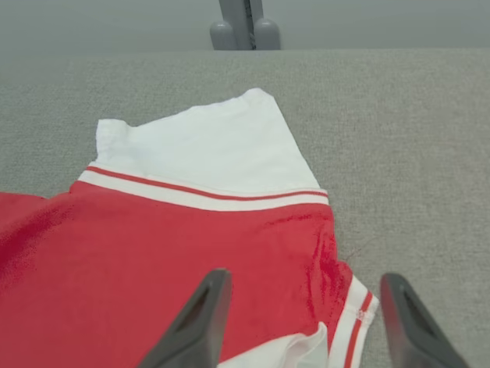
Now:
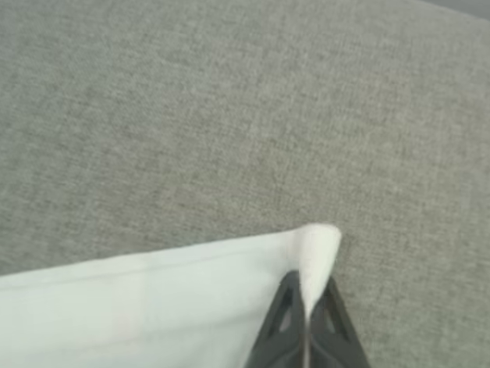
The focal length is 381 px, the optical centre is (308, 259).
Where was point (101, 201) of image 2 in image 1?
[183, 100]
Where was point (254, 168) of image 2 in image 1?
[229, 86]
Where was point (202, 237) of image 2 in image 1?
[215, 102]
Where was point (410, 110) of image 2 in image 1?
[279, 66]
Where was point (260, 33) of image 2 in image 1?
[226, 60]
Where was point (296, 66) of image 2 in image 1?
[239, 65]
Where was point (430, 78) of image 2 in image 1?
[285, 59]
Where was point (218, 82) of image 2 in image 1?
[214, 72]
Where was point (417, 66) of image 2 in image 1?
[281, 57]
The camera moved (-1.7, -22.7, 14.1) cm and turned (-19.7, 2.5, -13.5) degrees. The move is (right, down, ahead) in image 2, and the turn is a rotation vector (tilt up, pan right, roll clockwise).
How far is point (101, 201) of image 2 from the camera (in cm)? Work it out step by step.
Same point in image 1: (183, 100)
Lens distortion: small
With the camera's turn undone = (183, 100) rotated by (19.7, -2.5, 13.5) degrees = (199, -130)
Shift in y = -130 − 201 = -331 px
Pixels from centre = -130 − 259 = -389 px
Depth = (focal length × move down − pixels from centre × move ahead) / shift = (381 × (-22.7) − (-389) × 14.1) / (-331) = (-8648.7 − (-5484.9)) / (-331) = -3163.8 / (-331) = 9.6 cm
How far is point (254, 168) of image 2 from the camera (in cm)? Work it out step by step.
Same point in image 1: (229, 86)
Lens distortion: small
With the camera's turn undone = (229, 86) rotated by (19.7, -2.5, 13.5) degrees = (260, -135)
Shift in y = -135 − 168 = -303 px
Pixels from centre = -135 − 259 = -394 px
Depth = (focal length × move down − pixels from centre × move ahead) / shift = (381 × (-22.7) − (-394) × 14.1) / (-303) = (-8648.7 − (-5555.4)) / (-303) = -3093.3 / (-303) = 10.2 cm
